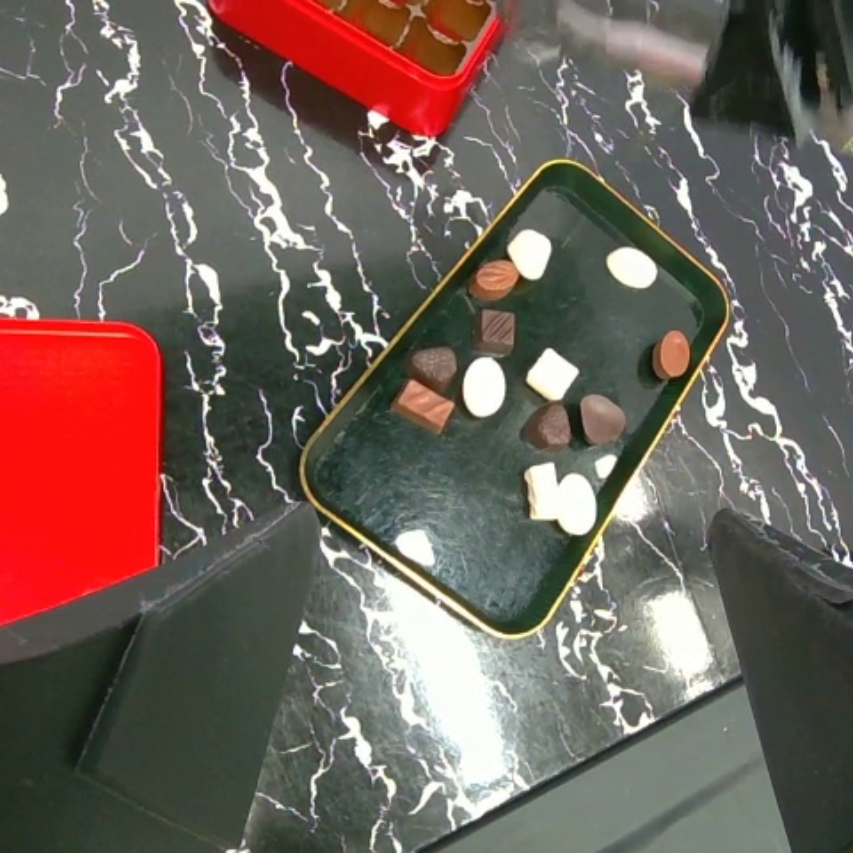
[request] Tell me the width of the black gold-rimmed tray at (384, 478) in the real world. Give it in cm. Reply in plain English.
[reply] For the black gold-rimmed tray at (384, 478), the width is 18.2 cm.
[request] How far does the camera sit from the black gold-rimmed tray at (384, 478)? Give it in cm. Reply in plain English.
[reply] Measured from the camera, the black gold-rimmed tray at (384, 478) is 43.4 cm away.
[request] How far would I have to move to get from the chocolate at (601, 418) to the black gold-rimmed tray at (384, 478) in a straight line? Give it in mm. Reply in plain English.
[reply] The direct distance between the chocolate at (601, 418) and the black gold-rimmed tray at (384, 478) works out to 149 mm.
